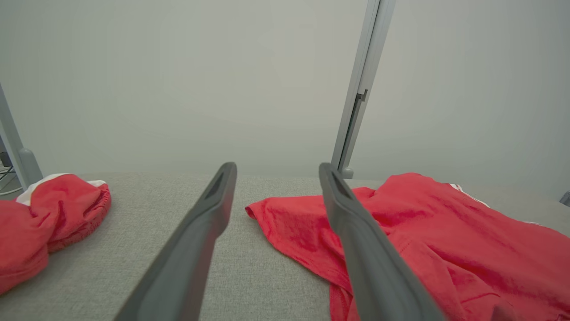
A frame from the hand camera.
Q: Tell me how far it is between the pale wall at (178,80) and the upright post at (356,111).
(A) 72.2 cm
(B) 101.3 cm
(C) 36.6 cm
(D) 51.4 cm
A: (D)
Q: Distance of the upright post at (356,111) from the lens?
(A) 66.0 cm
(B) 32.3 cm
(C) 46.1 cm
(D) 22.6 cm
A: (A)
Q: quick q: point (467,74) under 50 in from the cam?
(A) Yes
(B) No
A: (A)
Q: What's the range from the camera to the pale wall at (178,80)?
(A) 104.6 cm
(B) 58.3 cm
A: (B)
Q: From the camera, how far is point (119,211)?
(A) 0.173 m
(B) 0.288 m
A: (B)
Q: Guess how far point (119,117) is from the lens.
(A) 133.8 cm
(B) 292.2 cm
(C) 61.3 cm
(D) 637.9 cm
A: (C)
